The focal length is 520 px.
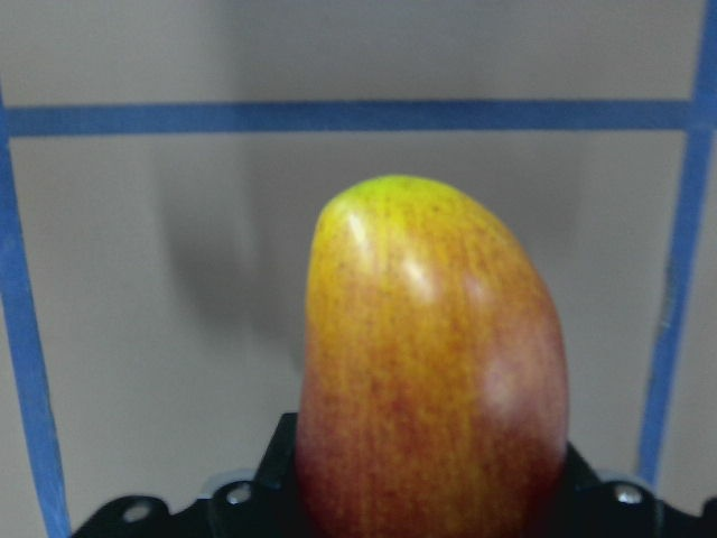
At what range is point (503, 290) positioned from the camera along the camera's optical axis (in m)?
0.114

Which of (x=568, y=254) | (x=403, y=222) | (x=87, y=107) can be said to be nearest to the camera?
(x=403, y=222)

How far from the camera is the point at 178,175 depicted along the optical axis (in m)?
0.188

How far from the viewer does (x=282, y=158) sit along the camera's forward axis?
18.9cm

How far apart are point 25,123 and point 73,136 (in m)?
0.016

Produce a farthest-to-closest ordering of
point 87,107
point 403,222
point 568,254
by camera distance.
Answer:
point 568,254, point 87,107, point 403,222

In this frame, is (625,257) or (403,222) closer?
(403,222)

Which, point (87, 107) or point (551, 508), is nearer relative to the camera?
point (551, 508)

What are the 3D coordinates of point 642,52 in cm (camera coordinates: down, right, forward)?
(-7.9, 10.1, 18.7)

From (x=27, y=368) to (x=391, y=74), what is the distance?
177mm

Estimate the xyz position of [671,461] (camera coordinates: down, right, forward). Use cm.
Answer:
(8.3, 13.6, 22.7)

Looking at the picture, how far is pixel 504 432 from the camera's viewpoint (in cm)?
11.1

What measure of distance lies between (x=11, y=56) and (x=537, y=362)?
7.58 inches

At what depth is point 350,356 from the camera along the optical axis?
0.372 feet

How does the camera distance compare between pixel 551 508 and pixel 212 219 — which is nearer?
pixel 551 508

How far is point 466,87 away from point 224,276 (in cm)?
11.3

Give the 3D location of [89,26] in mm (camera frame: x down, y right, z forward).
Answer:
(-83, -92, 175)

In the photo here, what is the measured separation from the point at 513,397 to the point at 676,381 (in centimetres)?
14.8

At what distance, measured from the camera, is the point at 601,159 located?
0.195 metres

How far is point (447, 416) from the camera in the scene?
0.109 metres

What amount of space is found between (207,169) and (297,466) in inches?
4.39

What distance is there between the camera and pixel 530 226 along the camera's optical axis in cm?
19.9

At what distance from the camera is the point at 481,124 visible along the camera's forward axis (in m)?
0.190
